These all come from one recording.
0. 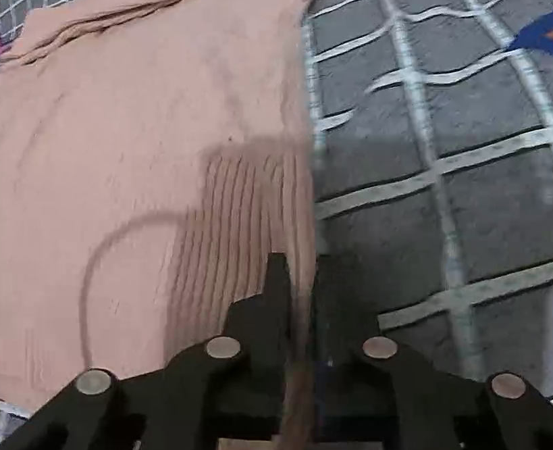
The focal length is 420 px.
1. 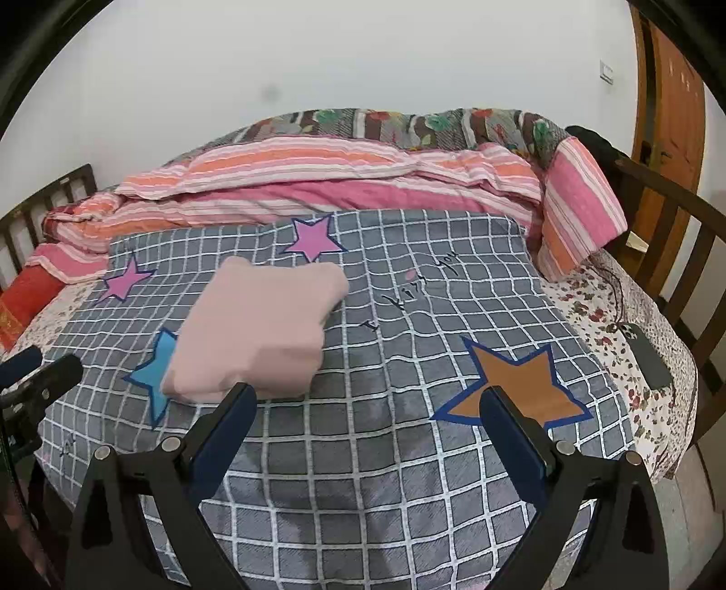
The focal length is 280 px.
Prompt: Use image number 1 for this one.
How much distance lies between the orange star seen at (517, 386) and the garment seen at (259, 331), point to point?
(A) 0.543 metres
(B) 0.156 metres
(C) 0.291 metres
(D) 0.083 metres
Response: C

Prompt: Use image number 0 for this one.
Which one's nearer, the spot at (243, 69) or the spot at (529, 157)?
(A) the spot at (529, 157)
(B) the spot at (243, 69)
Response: A

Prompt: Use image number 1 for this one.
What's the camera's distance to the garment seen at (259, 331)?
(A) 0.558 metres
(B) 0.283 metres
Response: B

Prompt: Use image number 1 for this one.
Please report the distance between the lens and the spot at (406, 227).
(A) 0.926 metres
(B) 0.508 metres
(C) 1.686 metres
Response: B

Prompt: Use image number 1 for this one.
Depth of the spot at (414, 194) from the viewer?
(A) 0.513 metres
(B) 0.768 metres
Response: A

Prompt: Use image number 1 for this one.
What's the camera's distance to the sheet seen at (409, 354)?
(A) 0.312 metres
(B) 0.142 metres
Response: A

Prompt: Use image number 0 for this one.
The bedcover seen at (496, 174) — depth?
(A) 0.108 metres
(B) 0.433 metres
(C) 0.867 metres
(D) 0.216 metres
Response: A

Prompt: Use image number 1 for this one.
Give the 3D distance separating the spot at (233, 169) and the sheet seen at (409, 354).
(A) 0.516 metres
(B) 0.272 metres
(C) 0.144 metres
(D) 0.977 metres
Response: A

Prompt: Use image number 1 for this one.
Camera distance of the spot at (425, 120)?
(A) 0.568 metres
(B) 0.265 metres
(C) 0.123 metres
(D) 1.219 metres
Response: A

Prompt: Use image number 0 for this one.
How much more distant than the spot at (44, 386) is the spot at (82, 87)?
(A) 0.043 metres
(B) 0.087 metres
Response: B

